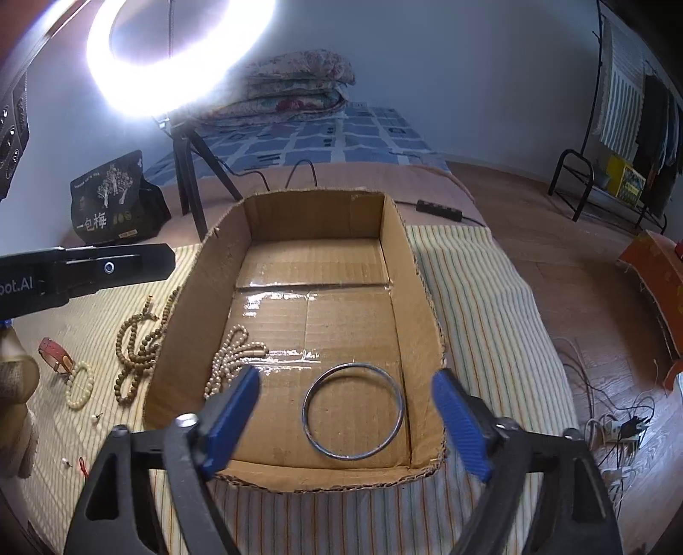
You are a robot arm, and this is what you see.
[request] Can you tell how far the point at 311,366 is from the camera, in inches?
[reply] Roughly 7.8 inches.
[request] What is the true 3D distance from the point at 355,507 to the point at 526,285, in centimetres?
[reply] 28.9 centimetres or so.
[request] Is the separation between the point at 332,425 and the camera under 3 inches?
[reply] no
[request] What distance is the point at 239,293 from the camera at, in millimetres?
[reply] 247 millimetres.
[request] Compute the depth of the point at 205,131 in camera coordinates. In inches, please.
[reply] Around 33.7 inches.
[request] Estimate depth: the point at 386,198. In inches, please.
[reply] 10.0 inches from the camera.
